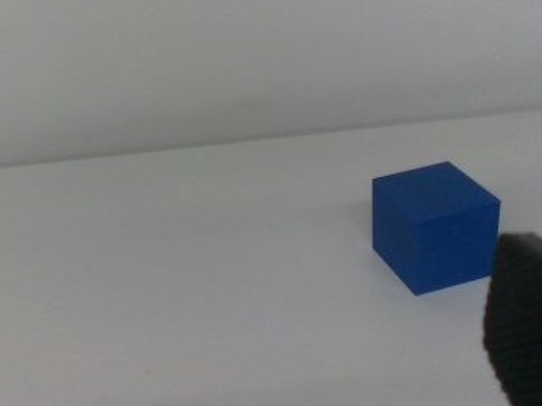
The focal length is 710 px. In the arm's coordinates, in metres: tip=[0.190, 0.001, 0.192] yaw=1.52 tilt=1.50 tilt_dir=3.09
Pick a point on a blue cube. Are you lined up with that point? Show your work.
Blue cube: pixel (436, 226)
Where the gripper would land if lowered vertically: below the image
Gap right in the image ≈ 0.125 m
Gap up in the image ≈ 0.228 m
Image right, in the arm's axes = (cos(yaw), sin(yaw)) = (cos(1.52), sin(1.52)) = (0.051, 0.999)
Image up, in the arm's axes = (-sin(yaw), cos(yaw)) = (-0.999, 0.051)
Move = gap right × image right + gap up × image up = 0.125 × (0.051, 0.999) + 0.228 × (-0.999, 0.051) = (-0.221, 0.137) m
Goal = tip + move = (0.190, 0.001) + (-0.221, 0.137) = (-0.031, 0.138) m
Distance to move = √((-0.221)² + 0.137²) = 0.260 m
Lined up (within 0.02 m)? 0.260 ≥ 0.02, so no
